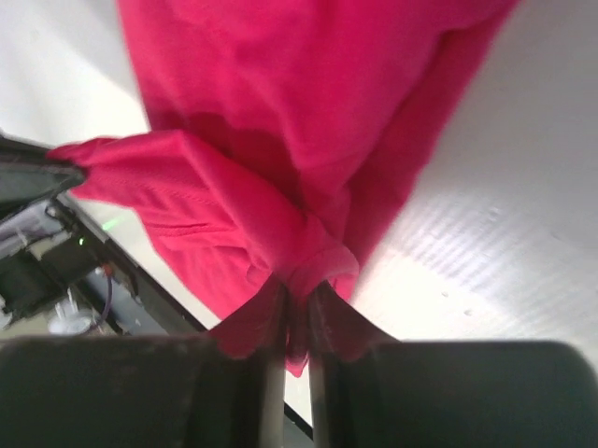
1. After a 10mm push forward along its pointing axis, is the end effector still shy of the crimson fabric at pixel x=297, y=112? Yes or no?
Yes
